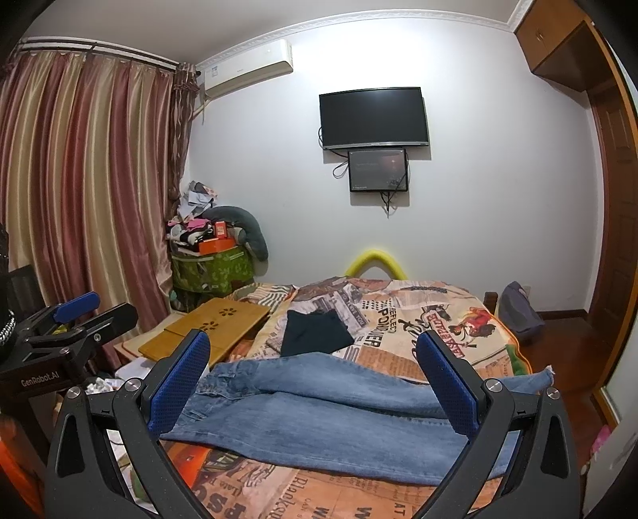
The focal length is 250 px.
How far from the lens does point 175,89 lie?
63.11 inches

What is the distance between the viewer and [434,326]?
2.315ft

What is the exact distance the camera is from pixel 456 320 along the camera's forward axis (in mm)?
710

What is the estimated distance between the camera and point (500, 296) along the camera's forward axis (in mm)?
1487

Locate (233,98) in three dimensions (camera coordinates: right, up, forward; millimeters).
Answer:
(-695, 1492, 1768)

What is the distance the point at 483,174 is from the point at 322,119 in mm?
1209

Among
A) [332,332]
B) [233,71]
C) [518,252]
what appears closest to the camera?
[332,332]

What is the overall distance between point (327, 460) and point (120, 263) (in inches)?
68.05

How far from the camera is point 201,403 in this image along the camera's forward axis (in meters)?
0.45

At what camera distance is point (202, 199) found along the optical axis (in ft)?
6.36

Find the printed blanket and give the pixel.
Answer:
[399, 331]

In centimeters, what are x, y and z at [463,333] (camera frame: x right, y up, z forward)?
(47.8, -21.3, 64.4)

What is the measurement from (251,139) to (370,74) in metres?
1.10

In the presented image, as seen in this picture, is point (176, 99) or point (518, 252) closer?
point (518, 252)

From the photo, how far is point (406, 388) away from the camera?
441 mm

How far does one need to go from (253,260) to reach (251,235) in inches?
11.27

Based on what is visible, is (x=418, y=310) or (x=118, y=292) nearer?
(x=418, y=310)

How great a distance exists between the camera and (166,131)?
1674mm
